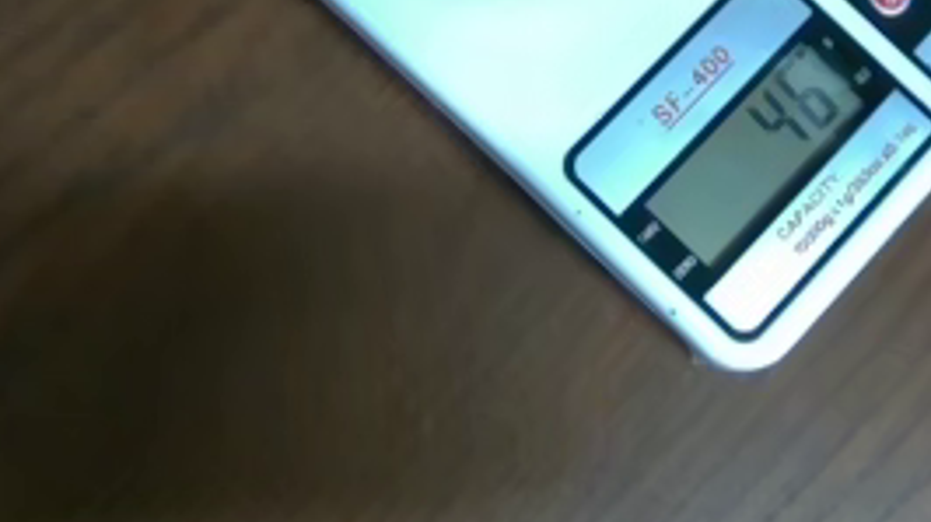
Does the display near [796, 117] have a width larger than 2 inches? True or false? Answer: False.
